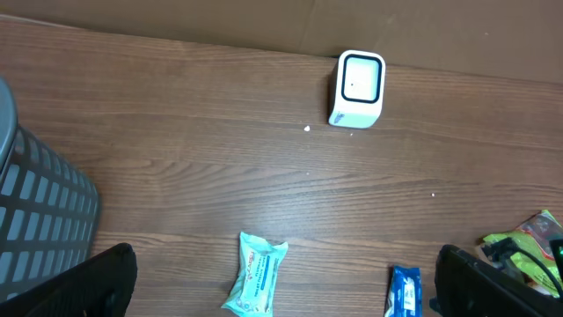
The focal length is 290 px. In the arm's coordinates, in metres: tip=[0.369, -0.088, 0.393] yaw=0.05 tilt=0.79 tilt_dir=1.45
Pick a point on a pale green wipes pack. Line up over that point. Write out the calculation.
Pale green wipes pack: at (249, 302)
Spot straight below the gripper: (240, 254)
Error right in the image ≈ 0.015 m
Error up in the image ≈ -0.067 m
Image right, in the arm's axes = (cos(yaw), sin(yaw)) = (cos(0.05), sin(0.05)) = (0.999, 0.050)
Image up, in the arm's axes = (-sin(yaw), cos(yaw)) = (-0.050, 0.999)
Move = error right × image right + error up × image up = 0.015 × (0.999, 0.050) + (-0.067) × (-0.050, 0.999) = (0.018, -0.066) m
Goal = tip + move = (0.369, -0.088) + (0.018, -0.066) = (0.387, -0.154) m
Distance to move = √(0.018² + (-0.066)²) = 0.068 m
Lined up to begin with (within 0.02 m)? 0.068 ≥ 0.02, so no
